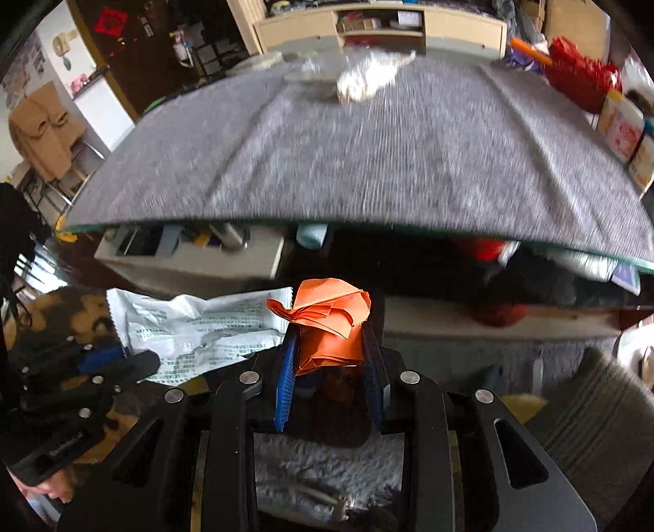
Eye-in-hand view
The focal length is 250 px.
If you measured from the camera, would the wrapper at (x=191, y=327) or the crumpled orange paper at (x=327, y=319) be closer?
Answer:
the crumpled orange paper
Tell which is farther away: the spot at (x=201, y=220) or the spot at (x=323, y=122).
Answer:
the spot at (x=323, y=122)
Which is further into the scene, the spot at (x=233, y=407) or the spot at (x=334, y=331)?
Answer:
the spot at (x=334, y=331)
Give me the difference in range between the spot at (x=325, y=417) and the spot at (x=328, y=144), the first being farther. A rough figure will do.
Answer:
~4 centimeters
From the camera, how far is the spot at (x=228, y=336)? A rough figure will do.
Answer:
~14 centimeters
Please give distance of the wrapper at (x=191, y=327) from the crumpled orange paper at (x=327, y=319). A rough figure will do.
Answer:
~10 centimeters
